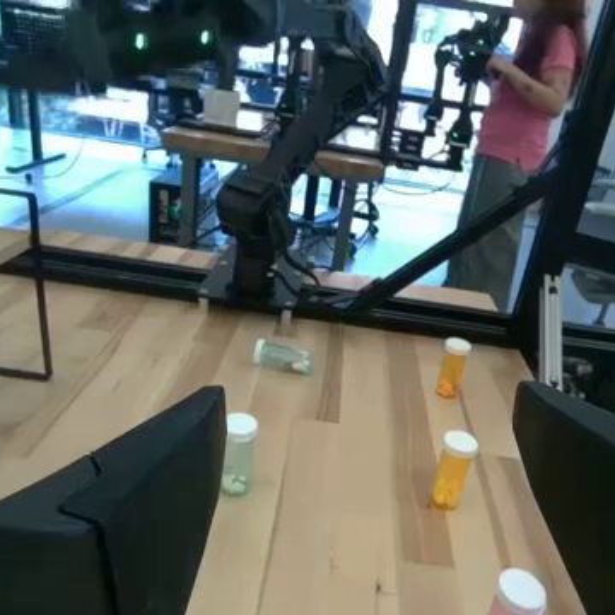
**How far must I push the gripper forward so the fingertips line up with the white cap located at (x=516, y=583)?
(a) 0.146 m
(b) 0.259 m**
(a)

**Horizontal and vertical move so the jaws point at the white cap located at (x=516, y=583)?
(a) 0.102 m to the right, then 0.197 m up
(b) 0.102 m to the left, then 0.197 m up
(c) 0.102 m to the left, then 0.197 m down
(d) 0.102 m to the right, then 0.197 m down**
(d)

